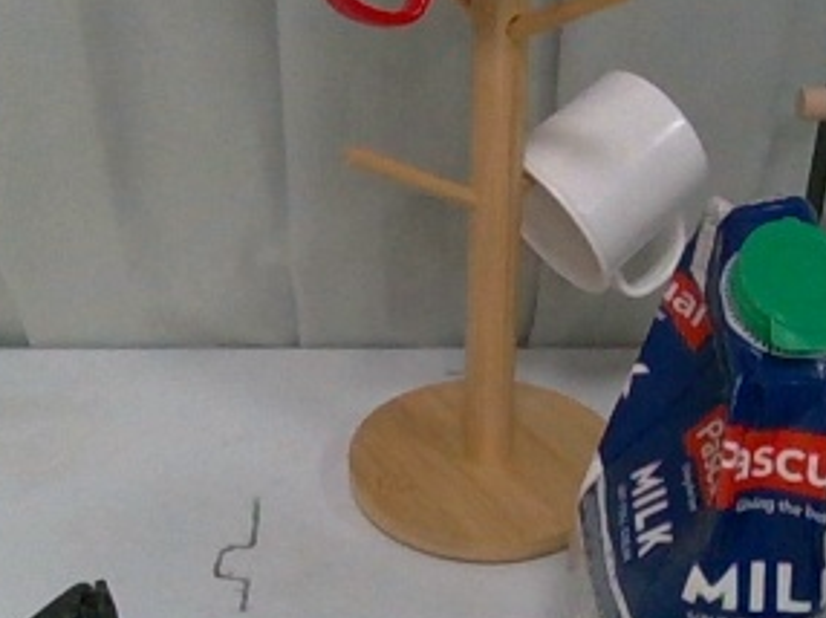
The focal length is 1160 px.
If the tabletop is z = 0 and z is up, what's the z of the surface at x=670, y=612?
About 12.0 centimeters

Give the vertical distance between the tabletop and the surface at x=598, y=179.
About 15.2 centimeters

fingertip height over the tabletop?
About 25.9 centimeters

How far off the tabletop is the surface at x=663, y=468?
About 12.8 centimeters

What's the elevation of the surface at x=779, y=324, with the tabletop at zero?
About 20.0 centimeters

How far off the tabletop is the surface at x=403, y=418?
About 1.6 centimeters

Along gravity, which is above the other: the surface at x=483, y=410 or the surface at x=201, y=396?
The surface at x=483, y=410

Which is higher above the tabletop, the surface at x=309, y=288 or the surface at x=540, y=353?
The surface at x=309, y=288

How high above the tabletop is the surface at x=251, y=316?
About 2.7 centimeters

